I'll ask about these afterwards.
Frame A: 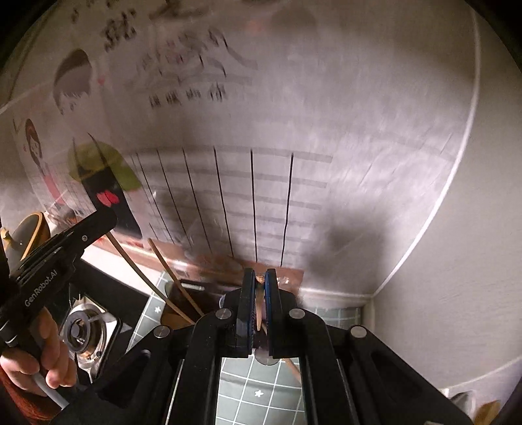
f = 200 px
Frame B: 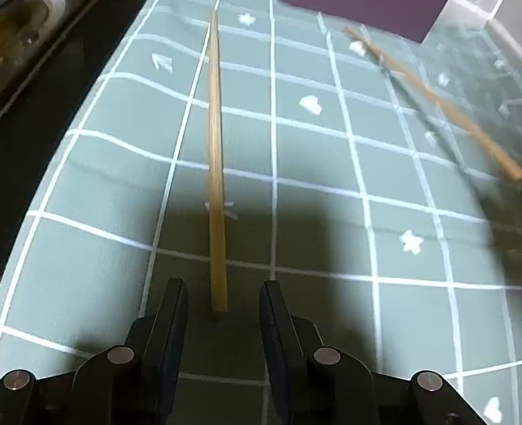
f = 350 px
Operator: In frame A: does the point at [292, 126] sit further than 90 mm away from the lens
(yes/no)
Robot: yes
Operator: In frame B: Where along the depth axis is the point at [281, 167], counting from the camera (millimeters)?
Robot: around 177 mm
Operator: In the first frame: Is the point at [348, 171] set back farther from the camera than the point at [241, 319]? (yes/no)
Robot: yes
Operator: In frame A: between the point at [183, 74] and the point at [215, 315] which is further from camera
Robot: the point at [183, 74]
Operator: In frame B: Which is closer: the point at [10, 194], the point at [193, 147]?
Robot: the point at [10, 194]
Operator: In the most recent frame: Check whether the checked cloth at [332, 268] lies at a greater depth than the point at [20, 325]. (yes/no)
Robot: yes
